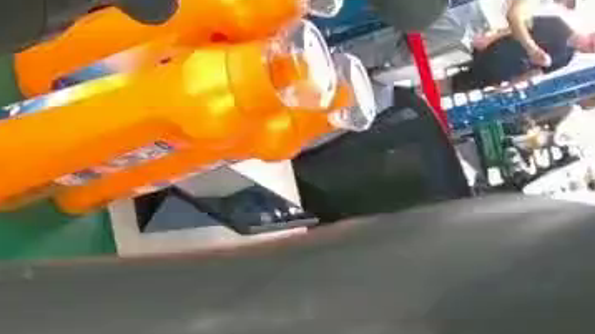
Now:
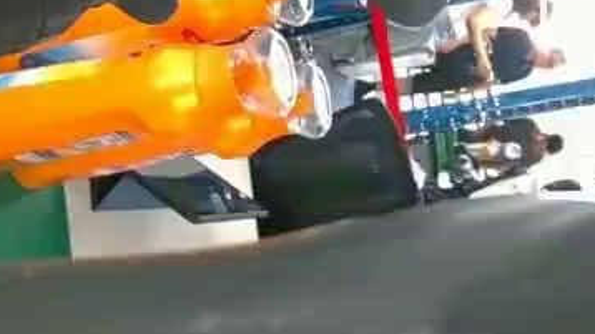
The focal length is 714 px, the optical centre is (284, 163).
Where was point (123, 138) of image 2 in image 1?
[162, 150]
